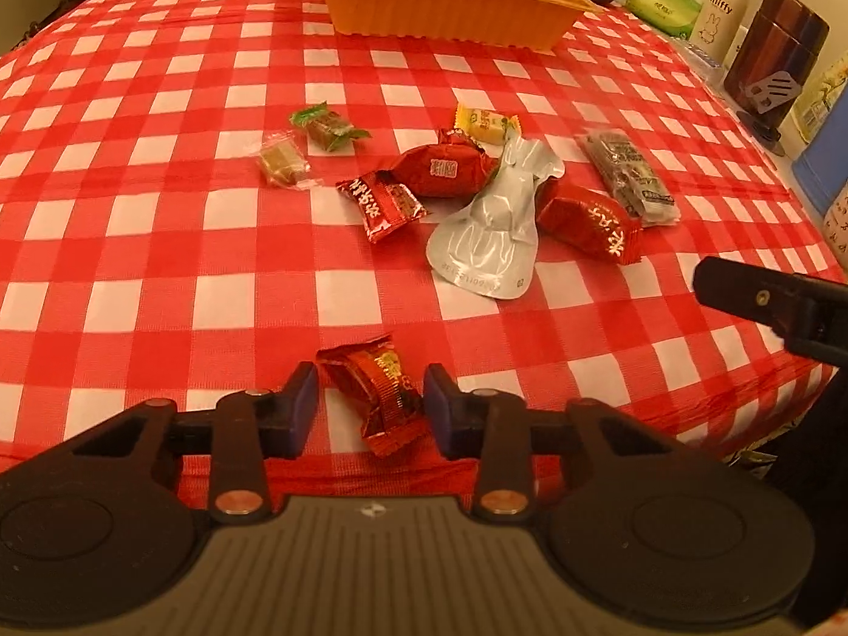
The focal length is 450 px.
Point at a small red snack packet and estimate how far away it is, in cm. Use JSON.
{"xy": [385, 202], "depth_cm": 22.1}
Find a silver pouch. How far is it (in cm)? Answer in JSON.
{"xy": [486, 246], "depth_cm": 20.8}
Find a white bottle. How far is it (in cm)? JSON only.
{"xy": [716, 27], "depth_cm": 46.6}
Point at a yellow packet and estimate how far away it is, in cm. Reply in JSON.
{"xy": [486, 126], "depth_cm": 28.0}
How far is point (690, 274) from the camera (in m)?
0.237
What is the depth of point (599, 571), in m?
0.041
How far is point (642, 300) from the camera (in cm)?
21.9
